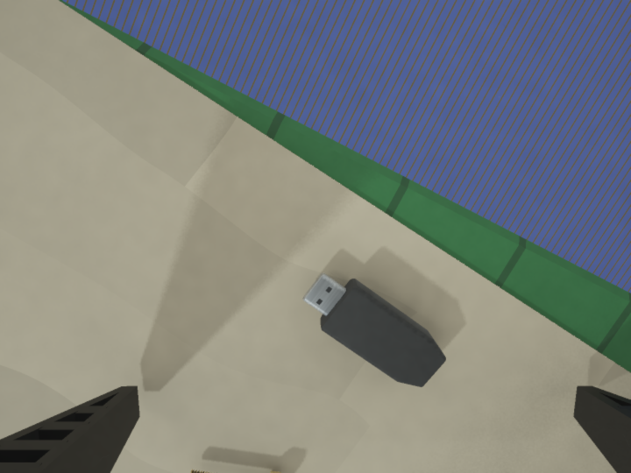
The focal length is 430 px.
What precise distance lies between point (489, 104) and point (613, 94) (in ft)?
0.790

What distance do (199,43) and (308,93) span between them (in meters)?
0.223

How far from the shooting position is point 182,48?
807 millimetres

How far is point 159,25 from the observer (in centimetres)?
79.8

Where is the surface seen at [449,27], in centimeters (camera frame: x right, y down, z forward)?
(25.0, -39.1, 80.2)

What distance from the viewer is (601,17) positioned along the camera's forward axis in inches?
31.49

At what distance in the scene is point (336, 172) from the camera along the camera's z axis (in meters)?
0.098

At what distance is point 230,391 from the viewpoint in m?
0.110

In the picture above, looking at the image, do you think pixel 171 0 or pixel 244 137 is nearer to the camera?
pixel 244 137

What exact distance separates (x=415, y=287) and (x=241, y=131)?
55 millimetres

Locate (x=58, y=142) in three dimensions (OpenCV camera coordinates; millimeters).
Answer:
(-57, -21, 96)

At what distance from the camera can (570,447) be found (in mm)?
114

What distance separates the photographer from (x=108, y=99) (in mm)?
94

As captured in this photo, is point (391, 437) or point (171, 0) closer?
point (391, 437)

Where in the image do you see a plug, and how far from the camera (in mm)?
[375,330], 99 mm

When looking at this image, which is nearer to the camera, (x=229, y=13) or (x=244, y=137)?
(x=244, y=137)

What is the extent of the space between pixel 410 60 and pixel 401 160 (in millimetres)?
187

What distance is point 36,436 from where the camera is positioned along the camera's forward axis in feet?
0.272
